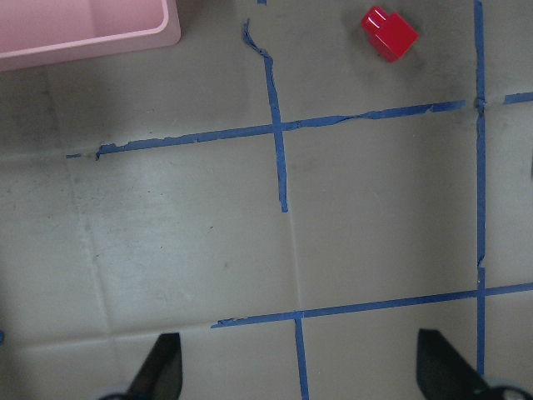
Determine if the red block @ (393,37) is positioned left of the end effector. True or false?
false
From the fingertips, how far forward (along the gripper axis) is the red block @ (393,37)?
approximately 0.269 meters
Is moving up or moving down in the wrist cam view what aims the gripper at the red block @ (393,37)?
up
